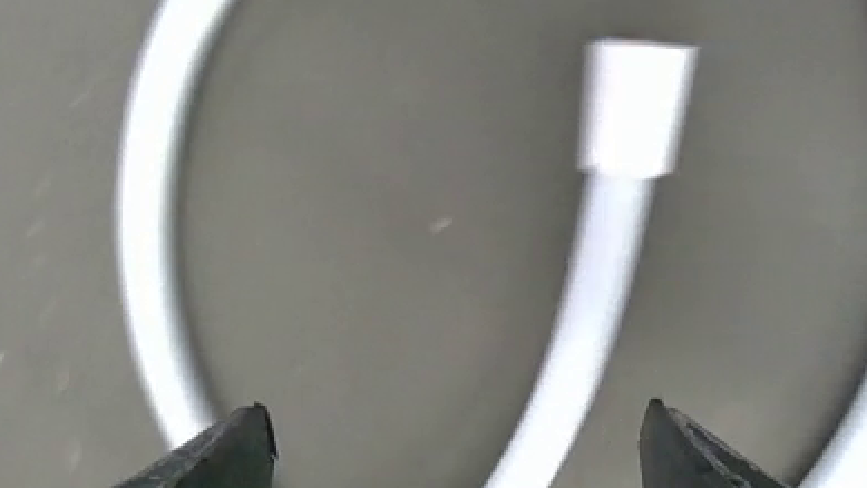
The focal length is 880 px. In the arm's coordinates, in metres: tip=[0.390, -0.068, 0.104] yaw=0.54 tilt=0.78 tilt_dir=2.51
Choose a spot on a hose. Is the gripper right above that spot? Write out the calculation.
Hose: pixel (596, 277)
Going straight down, the gripper lands at: (561, 345)
Offset right in the image ≈ 0.009 m
Offset up in the image ≈ 0.017 m
Image right, in the arm's axes = (cos(yaw), sin(yaw)) = (cos(0.54), sin(0.54)) = (0.858, 0.514)
Image up, in the arm's axes = (-sin(yaw), cos(yaw)) = (-0.514, 0.858)
Move = offset right × image right + offset up × image up = 0.009 × (0.858, 0.514) + 0.017 × (-0.514, 0.858) = (-0.001, 0.019) m
Goal = tip + move = (0.390, -0.068) + (-0.001, 0.019) = (0.389, -0.049) m
Distance to move = √((-0.001)² + 0.019²) = 0.019 m
Lined up (within 0.02 m)? 0.019 < 0.02, so yes
